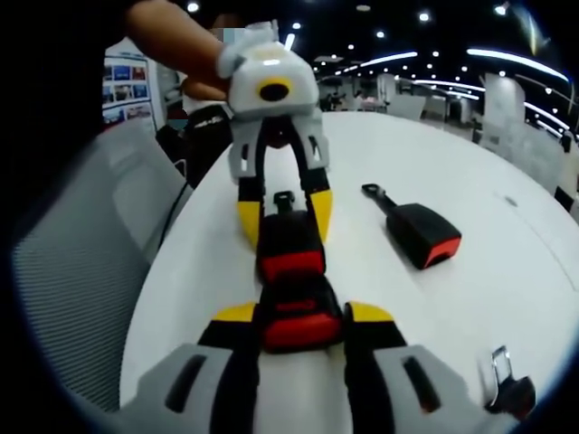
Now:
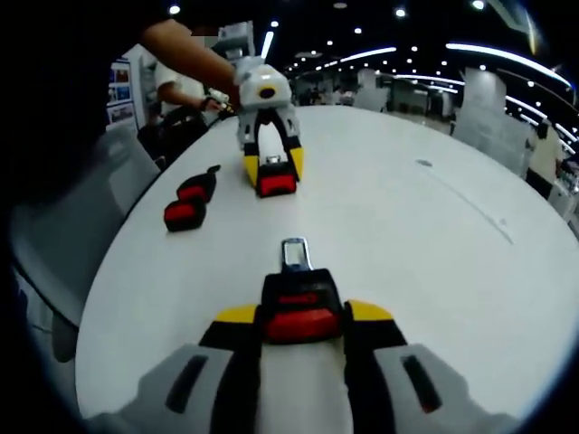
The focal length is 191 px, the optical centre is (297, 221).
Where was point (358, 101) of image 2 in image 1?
[392, 108]
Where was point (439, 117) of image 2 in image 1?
[457, 122]
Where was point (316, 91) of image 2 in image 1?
[336, 96]
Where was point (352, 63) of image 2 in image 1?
[372, 68]
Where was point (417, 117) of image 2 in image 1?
[438, 123]
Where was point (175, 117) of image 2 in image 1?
[200, 117]
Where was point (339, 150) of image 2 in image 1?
[436, 177]
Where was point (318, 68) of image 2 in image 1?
[338, 73]
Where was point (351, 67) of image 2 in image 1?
[370, 72]
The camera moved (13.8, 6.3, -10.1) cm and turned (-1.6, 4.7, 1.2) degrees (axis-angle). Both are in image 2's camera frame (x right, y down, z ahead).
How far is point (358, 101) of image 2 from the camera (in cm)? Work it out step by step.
Same point in image 1: (392, 108)
Lens distortion: too large to triangulate
Depth ≈ 144.5 cm
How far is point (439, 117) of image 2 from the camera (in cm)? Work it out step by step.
Same point in image 1: (457, 122)
Lens distortion: too large to triangulate
Depth ≈ 366.0 cm
